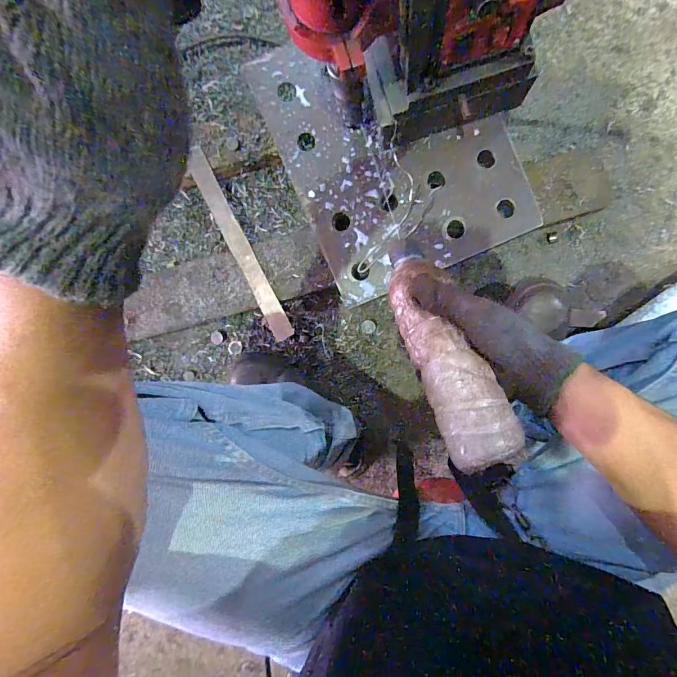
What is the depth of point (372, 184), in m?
0.540
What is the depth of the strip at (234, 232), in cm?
60.0
